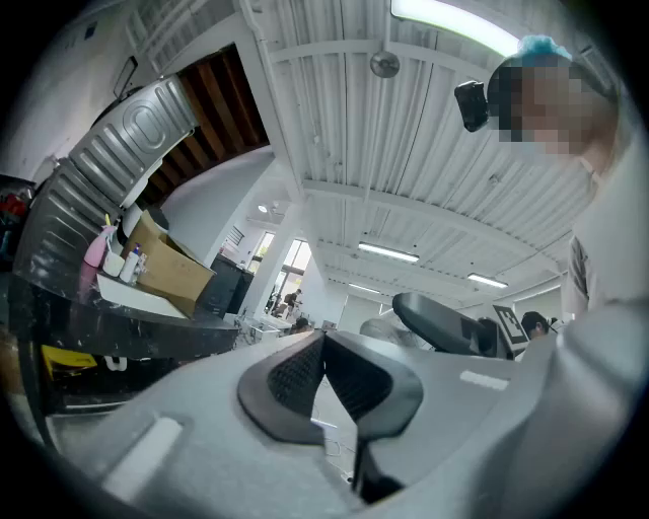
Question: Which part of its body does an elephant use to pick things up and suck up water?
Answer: Its trunk

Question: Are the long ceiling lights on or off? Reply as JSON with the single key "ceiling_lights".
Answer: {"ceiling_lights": "on"}

Question: So how far away from us is the ribbed ceiling at pixel (406,153) in this picture?
Answer: Approx. 1.42 m.

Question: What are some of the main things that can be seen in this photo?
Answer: There is a two-jawed gripper, a cardboard box, some bottles, a grey ribbed case, ceiling lights, windows, and a person with a blurred face.

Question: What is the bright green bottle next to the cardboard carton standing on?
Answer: The bottle beside the carton is pink rather than bright green, and it stands on a dark surface.

